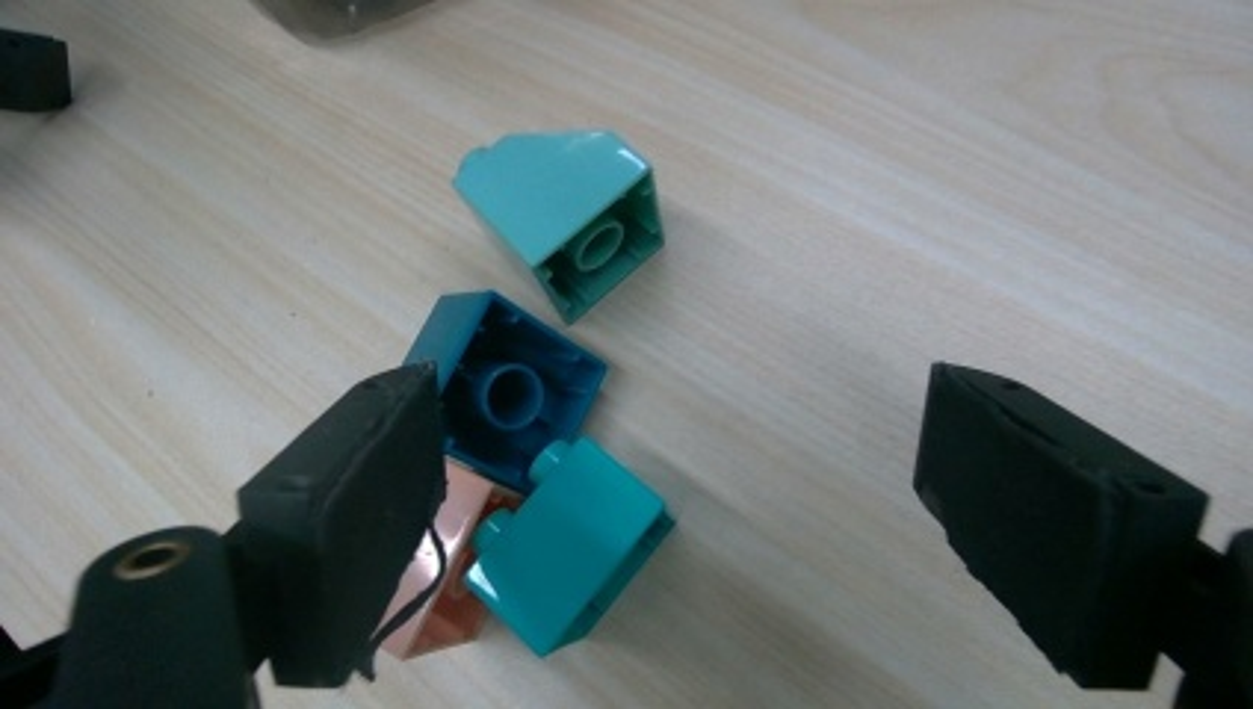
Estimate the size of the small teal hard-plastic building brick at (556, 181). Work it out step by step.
True span ~ 4.1 cm
Endpoints: (516, 133), (631, 272)
Span in the image = sqrt((631 - 516)**2 + (272 - 133)**2) = 180 px
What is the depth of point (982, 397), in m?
0.081
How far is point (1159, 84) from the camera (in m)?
0.152
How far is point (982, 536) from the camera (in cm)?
8.0
